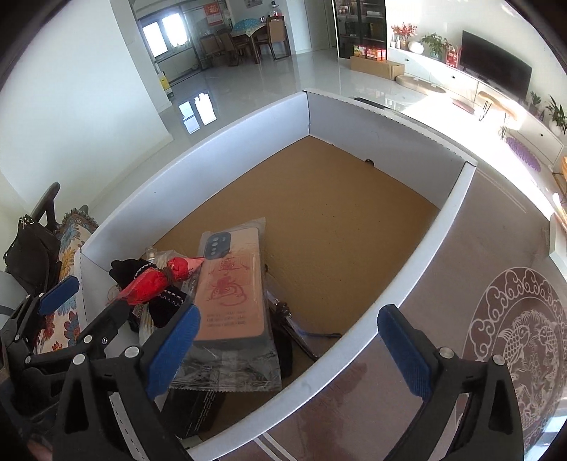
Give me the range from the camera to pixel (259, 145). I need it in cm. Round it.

Estimated at 33 centimetres.

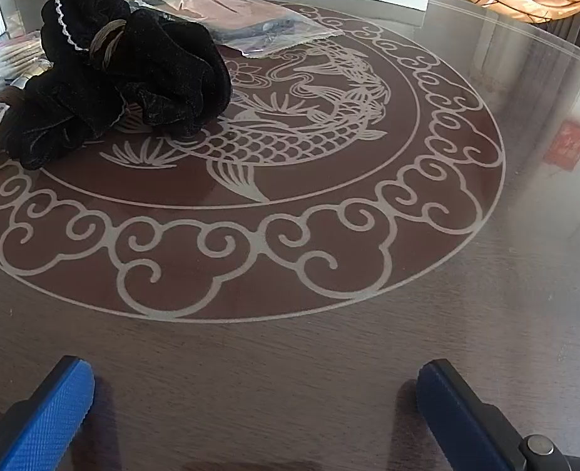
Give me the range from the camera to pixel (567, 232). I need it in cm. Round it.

Estimated at 17 centimetres.

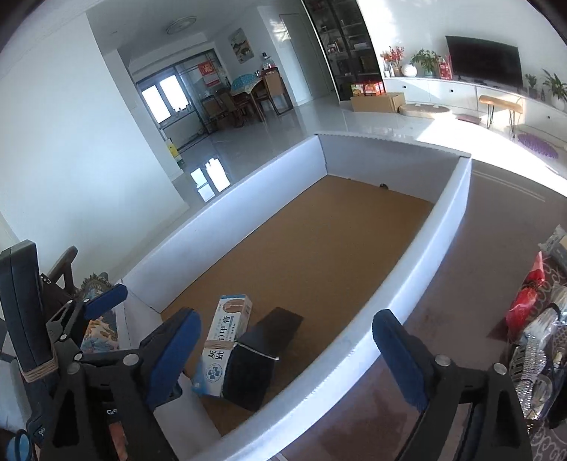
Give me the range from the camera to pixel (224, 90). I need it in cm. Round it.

Estimated at 381 centimetres.

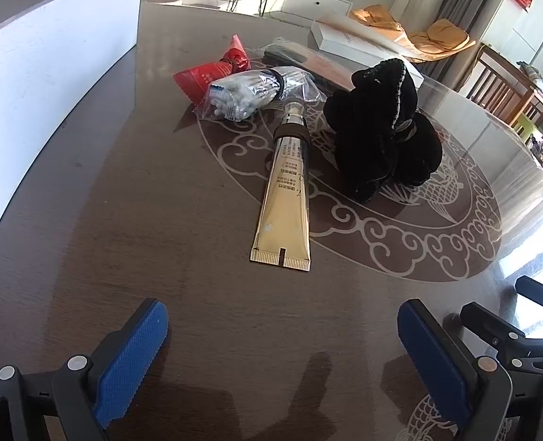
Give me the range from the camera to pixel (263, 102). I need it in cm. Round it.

Estimated at 22 centimetres.

